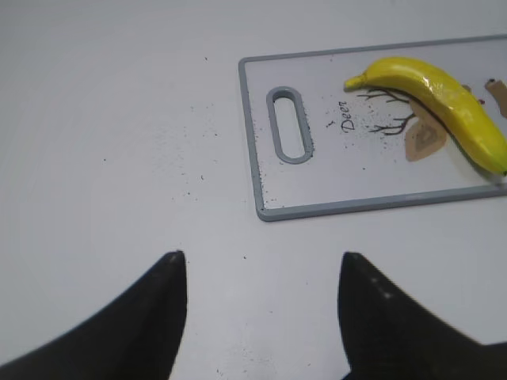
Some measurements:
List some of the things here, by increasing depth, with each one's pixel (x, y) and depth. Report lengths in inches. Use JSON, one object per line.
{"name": "yellow banana", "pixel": [459, 110], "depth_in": 15.6}
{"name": "white cutting board", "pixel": [352, 167], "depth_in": 15.6}

